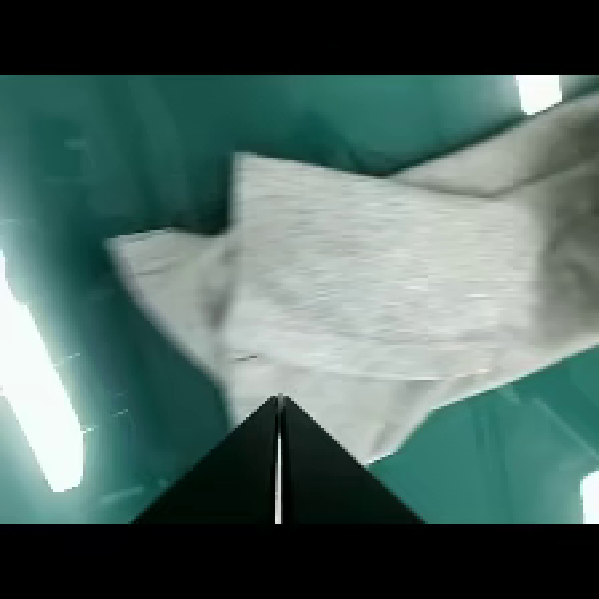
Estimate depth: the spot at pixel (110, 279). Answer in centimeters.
31.7 centimeters
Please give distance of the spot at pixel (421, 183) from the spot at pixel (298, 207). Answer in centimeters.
7.4 centimeters
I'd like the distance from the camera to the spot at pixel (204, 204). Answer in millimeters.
322 millimeters
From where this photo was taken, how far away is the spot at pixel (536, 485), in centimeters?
43.4 centimeters
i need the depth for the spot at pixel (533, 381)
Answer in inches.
16.1 inches
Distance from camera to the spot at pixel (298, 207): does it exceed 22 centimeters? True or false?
True
